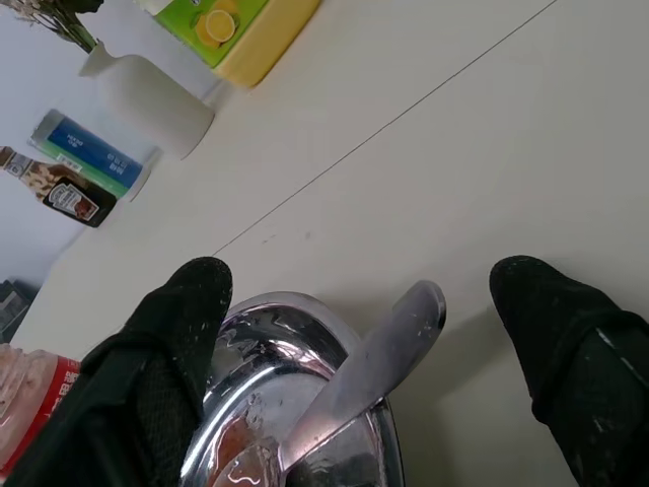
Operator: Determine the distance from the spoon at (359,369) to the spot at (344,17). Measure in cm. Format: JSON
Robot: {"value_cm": 34.6}
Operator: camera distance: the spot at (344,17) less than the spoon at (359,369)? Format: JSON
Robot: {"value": false}
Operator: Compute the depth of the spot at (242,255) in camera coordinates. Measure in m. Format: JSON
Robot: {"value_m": 0.259}
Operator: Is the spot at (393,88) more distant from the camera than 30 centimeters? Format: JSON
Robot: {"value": false}
